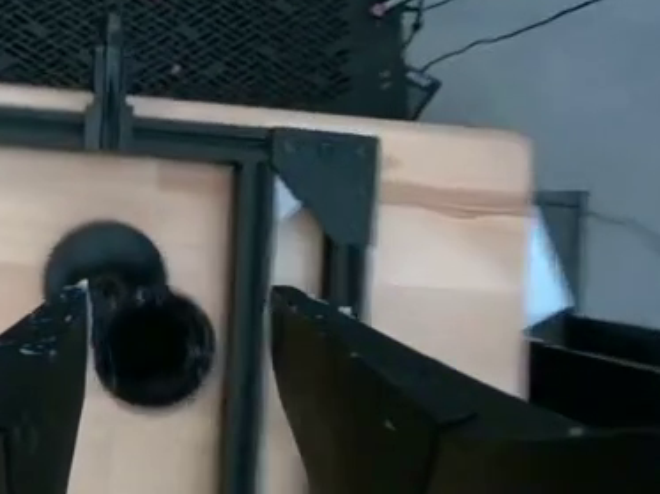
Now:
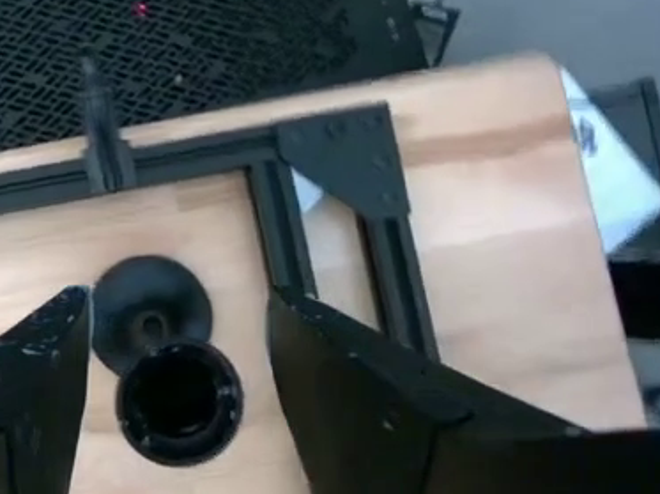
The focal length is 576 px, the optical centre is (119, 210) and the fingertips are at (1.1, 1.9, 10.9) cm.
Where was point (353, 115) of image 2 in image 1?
[345, 142]
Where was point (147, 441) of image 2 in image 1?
[114, 382]
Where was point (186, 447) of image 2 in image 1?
[148, 393]
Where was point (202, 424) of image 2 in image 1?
[167, 374]
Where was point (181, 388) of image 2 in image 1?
[151, 343]
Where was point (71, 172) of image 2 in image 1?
[67, 122]
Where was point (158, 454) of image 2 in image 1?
[121, 393]
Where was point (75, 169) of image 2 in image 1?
[73, 120]
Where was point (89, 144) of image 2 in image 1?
[94, 99]
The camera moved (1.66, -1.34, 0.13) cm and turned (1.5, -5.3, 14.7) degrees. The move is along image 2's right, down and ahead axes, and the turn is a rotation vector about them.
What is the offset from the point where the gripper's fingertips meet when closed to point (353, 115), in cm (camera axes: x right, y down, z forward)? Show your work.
In image 1: (345, 142)
Lens distortion: small
With the camera's turn undone = (345, 142) rotated by (-1.5, 5.3, -14.7) degrees = (383, 91)
Shift in x = 383 - 353 = 30 px
Pixels from centre = 383 - 119 = 264 px
Depth = (focal length * move right - pixels from centre * move ahead) / shift = (576 * 1.66 - 264 * 0.13) / 30 = (956.16 - 34.32) / 30 = 921.84 / 30 = 30.7 cm
Right of the camera = (x - centre x) * depth / focal length = (353 - 119) * 30.7 / 576 = 12.5 cm
Down from the camera = (y - centre y) * depth / focal length = (115 - 210) * 30.7 / 576 = -5.1 cm
From the fingertips = (right, down, depth) - fingertips = (12.5, -5.1, 30.7) - (1.1, 1.9, 10.9) = (11.4, -7.0, 19.8) cm
Between the fingers? no
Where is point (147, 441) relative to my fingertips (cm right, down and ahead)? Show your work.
In image 1: (114, 382)
Lens distortion: small
With the camera's turn undone = (114, 382) rotated by (-1.5, 5.3, -14.7) degrees = (214, 388)
Shift in x = 214 - 147 = 67 px
Pixels from centre = 214 - 119 = 95 px
Depth = (focal length * move right - pixels from centre * move ahead) / shift = (576 * 1.66 - 95 * 0.13) / 67 = (956.16 - 12.35) / 67 = 943.81 / 67 = 14.1 cm
Right of the camera = (x - centre x) * depth / focal length = (147 - 119) * 14.1 / 576 = 0.7 cm
Down from the camera = (y - centre y) * depth / focal length = (441 - 210) * 14.1 / 576 = 5.7 cm
From the fingertips = (right, down, depth) - fingertips = (0.7, 5.7, 14.1) - (1.1, 1.9, 10.9) = (-0.4, 3.8, 3.2) cm
Between the fingers? no
